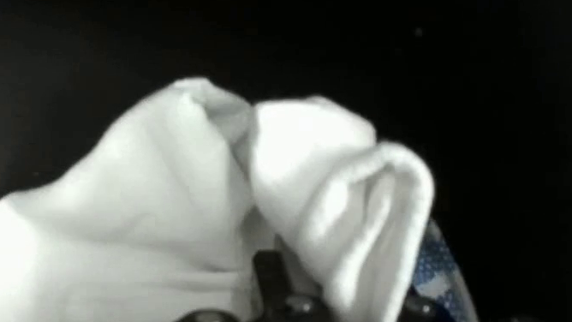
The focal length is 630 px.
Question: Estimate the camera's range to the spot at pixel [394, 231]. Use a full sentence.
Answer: The z-distance from the camera to the spot at pixel [394, 231] is 137 millimetres.

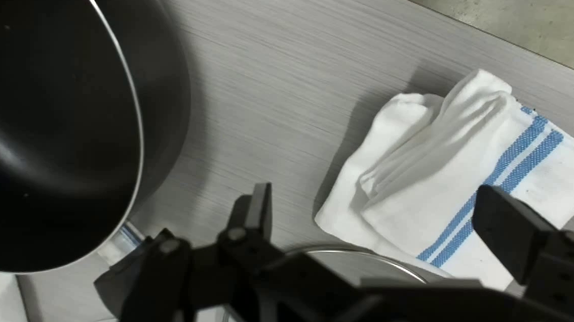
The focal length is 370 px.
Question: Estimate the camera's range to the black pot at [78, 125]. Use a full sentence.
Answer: The z-distance from the camera to the black pot at [78, 125] is 336 millimetres.

